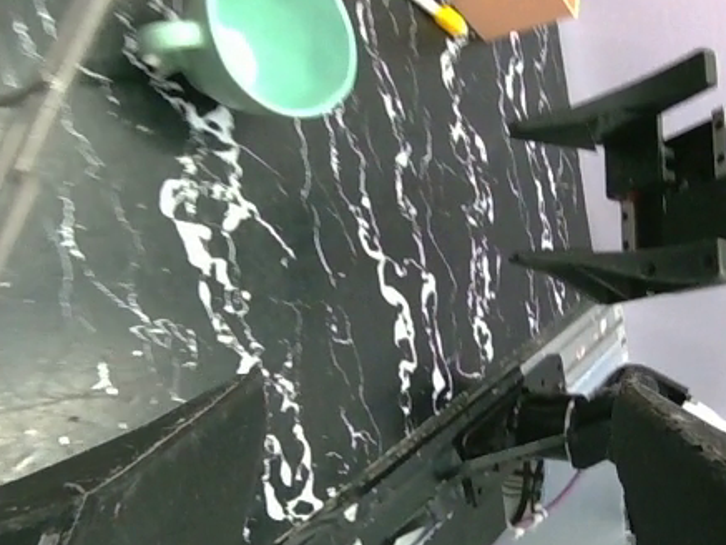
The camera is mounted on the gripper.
Estimate the distance from the fingertips to the teal cup. [cm]
Answer:
29.3 cm
